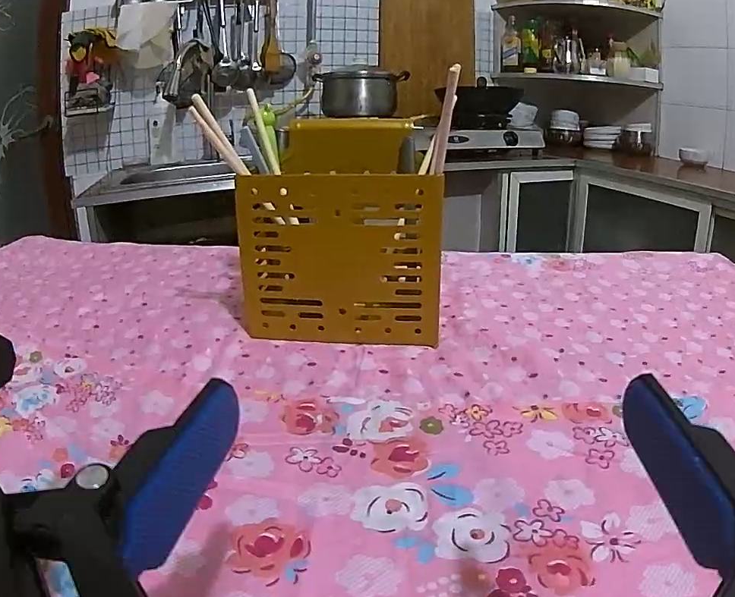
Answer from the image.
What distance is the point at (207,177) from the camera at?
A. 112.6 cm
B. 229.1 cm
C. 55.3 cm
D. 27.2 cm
A. 112.6 cm
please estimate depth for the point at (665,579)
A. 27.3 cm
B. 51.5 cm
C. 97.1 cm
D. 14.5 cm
D. 14.5 cm
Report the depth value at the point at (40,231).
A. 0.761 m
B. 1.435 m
B. 1.435 m
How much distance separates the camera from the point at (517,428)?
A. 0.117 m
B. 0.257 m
B. 0.257 m
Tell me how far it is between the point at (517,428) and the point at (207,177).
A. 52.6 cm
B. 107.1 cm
B. 107.1 cm
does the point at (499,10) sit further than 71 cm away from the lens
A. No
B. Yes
B. Yes
